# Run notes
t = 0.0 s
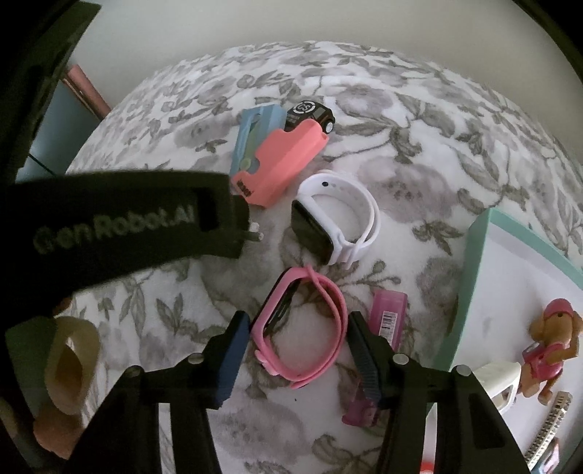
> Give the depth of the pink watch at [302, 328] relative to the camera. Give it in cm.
13 cm
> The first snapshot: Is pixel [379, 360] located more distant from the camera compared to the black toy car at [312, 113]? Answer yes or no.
No
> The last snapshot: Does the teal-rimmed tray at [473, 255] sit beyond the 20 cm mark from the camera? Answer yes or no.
No
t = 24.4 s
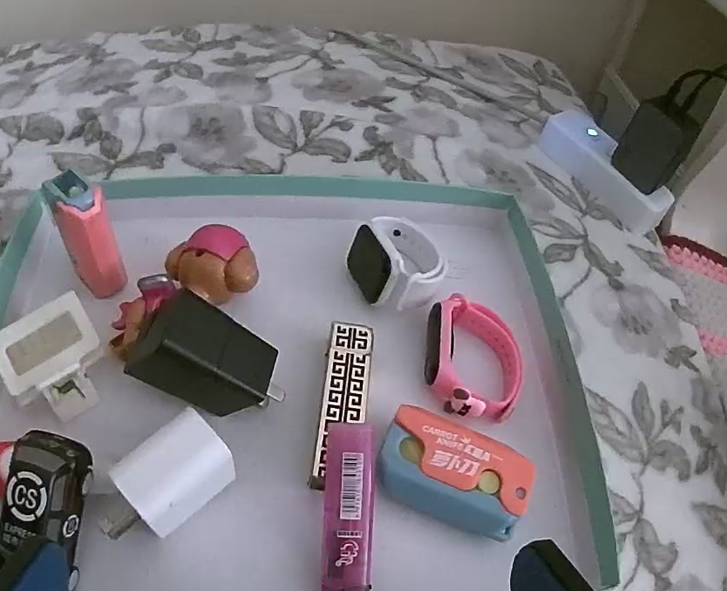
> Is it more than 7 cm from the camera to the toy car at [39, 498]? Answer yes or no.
Yes
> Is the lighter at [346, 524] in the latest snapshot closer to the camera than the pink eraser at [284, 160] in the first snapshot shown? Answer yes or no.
No
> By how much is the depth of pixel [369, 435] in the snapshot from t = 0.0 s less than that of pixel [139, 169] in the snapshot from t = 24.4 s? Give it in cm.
23 cm
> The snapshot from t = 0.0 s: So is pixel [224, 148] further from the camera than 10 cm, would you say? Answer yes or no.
Yes
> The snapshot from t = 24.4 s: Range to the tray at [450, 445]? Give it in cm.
22 cm
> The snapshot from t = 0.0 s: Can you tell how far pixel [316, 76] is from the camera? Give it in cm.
20 cm
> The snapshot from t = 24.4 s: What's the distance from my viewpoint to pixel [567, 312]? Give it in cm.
31 cm
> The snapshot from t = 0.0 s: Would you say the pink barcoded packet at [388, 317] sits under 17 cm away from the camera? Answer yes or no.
Yes
